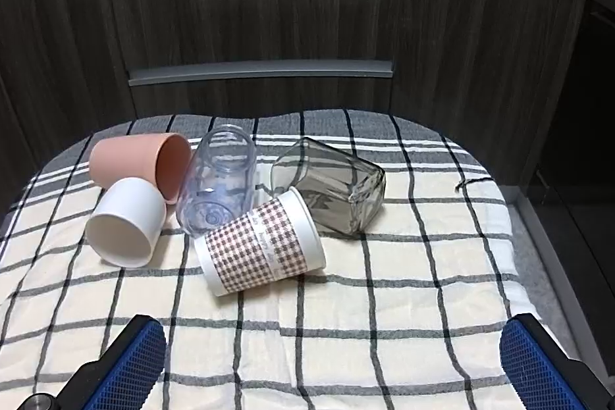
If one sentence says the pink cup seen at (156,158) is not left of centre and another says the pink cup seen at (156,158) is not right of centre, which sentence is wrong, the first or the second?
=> the first
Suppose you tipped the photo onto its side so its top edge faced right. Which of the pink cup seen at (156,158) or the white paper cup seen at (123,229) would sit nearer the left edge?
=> the white paper cup
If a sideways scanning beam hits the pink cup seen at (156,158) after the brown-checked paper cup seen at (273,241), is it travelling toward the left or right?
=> left
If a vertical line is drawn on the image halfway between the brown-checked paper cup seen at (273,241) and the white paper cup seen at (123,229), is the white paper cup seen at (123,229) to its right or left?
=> left
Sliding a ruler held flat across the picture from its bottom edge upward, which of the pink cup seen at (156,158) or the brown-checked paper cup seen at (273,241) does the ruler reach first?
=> the brown-checked paper cup
